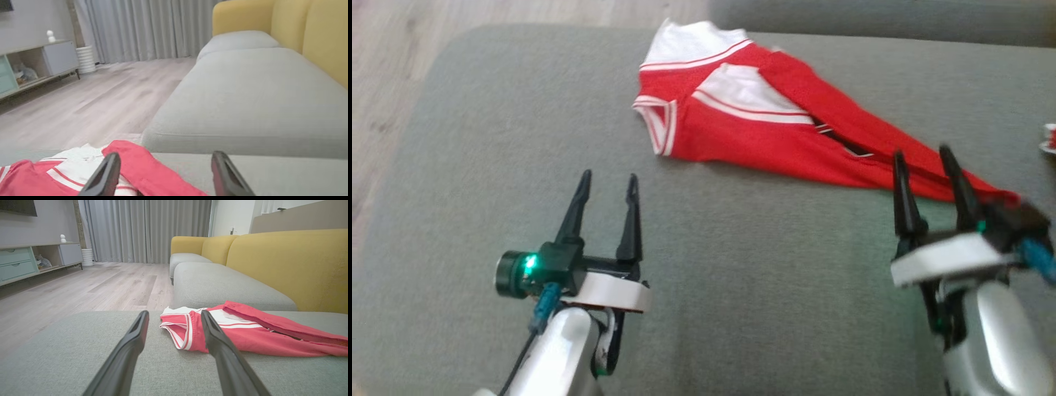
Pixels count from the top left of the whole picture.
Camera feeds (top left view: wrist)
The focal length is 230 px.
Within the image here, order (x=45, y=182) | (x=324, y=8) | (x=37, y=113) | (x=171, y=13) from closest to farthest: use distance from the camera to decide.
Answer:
1. (x=45, y=182)
2. (x=324, y=8)
3. (x=37, y=113)
4. (x=171, y=13)

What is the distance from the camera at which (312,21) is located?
4.058 feet

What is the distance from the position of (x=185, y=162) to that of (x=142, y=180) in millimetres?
108

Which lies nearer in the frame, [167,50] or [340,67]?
[340,67]

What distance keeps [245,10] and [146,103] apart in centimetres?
149.1

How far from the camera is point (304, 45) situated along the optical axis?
132.7cm

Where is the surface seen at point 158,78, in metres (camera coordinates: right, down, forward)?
(-0.171, -0.206, 2.529)

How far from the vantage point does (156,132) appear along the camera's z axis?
561 millimetres

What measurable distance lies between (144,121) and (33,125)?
857 mm

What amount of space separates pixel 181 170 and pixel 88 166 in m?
0.138

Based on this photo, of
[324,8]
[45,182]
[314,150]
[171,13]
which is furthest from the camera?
[171,13]

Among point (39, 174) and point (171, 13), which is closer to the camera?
point (39, 174)

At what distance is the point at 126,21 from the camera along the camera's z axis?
12.003ft

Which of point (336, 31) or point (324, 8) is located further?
point (324, 8)

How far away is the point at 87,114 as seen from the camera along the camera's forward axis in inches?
66.61

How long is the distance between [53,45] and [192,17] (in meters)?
1.898

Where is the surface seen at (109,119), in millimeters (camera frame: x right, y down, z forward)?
(-449, 145, 1555)

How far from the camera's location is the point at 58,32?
3109 millimetres

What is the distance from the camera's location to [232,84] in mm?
728

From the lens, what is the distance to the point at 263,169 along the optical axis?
31.0 centimetres

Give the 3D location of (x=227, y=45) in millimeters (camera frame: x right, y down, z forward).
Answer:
(371, -349, 1678)

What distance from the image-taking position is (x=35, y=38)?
107.19 inches

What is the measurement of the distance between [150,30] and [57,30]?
128.4cm
